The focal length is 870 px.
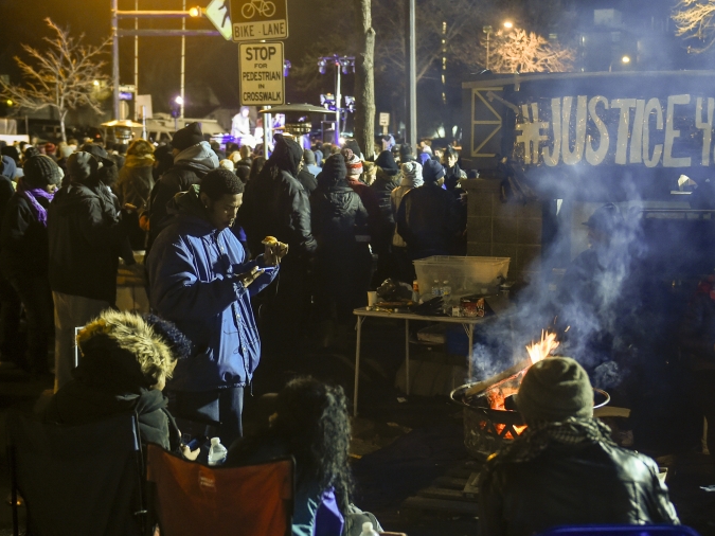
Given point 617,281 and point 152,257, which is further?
point 617,281

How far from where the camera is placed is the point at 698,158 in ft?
24.7

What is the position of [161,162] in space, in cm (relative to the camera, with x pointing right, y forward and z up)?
(-199, 908, 107)

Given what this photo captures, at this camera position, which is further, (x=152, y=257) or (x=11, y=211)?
(x=11, y=211)

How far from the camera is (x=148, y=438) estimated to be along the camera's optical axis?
12.0ft

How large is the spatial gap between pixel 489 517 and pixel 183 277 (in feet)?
7.87

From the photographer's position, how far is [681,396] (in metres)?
5.91

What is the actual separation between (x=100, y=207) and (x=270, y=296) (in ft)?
9.01

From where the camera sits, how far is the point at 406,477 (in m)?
6.09

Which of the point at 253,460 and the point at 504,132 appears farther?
the point at 504,132

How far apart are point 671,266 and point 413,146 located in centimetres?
1080

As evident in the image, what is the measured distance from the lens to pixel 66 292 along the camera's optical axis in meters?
7.19

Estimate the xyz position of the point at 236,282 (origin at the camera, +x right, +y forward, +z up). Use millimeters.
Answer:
(-657, 4810, -80)

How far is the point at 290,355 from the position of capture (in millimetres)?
9319

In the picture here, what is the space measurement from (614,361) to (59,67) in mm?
58775

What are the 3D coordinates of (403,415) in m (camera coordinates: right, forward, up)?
(0.40, 7.57, -1.30)

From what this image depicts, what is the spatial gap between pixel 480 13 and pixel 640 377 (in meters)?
47.7

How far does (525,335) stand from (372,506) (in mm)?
2266

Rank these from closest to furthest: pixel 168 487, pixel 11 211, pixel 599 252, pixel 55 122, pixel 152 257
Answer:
pixel 168 487 → pixel 152 257 → pixel 599 252 → pixel 11 211 → pixel 55 122

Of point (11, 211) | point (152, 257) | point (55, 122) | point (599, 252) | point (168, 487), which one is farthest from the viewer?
point (55, 122)

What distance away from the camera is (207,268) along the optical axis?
16.1 feet

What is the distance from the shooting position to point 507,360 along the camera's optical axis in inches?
288

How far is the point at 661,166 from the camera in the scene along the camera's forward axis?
303 inches
